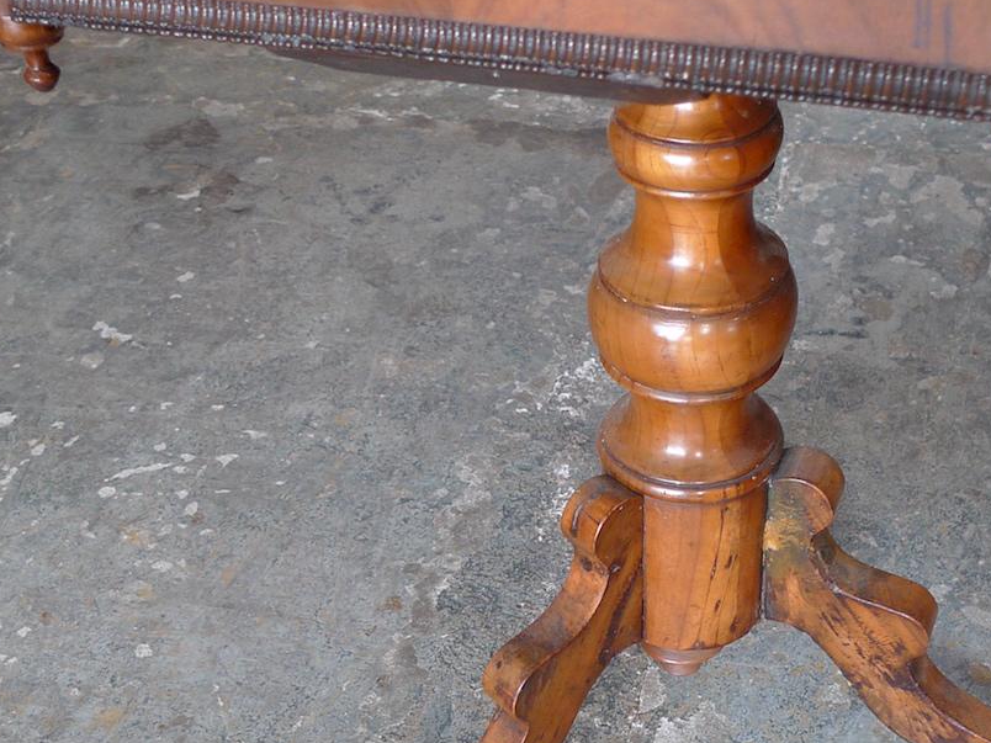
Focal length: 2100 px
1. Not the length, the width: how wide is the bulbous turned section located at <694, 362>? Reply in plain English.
The bulbous turned section located at <694, 362>: about 0.11 m.
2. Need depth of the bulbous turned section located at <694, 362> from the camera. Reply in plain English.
The bulbous turned section located at <694, 362> sits about 1.36 m away.
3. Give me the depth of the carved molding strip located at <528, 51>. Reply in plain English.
Close to 1.09 m.
